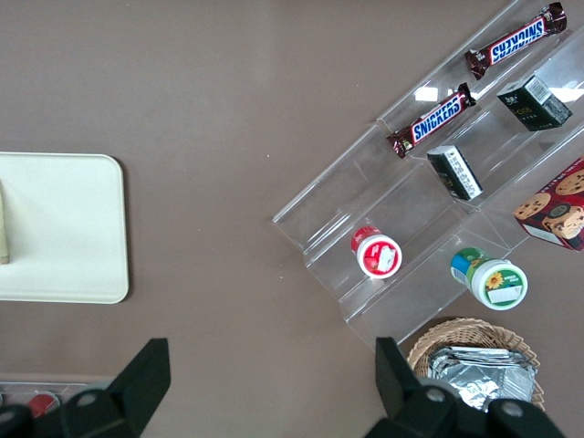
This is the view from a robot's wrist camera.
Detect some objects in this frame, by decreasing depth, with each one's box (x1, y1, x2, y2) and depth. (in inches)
1. wicker basket: [408, 318, 545, 411], 24.4 in
2. clear plastic tray: [273, 0, 584, 347], 23.6 in
3. brown chocolate bar: [387, 83, 475, 158], 20.3 in
4. black small box: [427, 145, 483, 201], 17.2 in
5. red white lidded jar: [351, 225, 402, 279], 16.2 in
6. white green lidded jar: [451, 247, 528, 310], 14.7 in

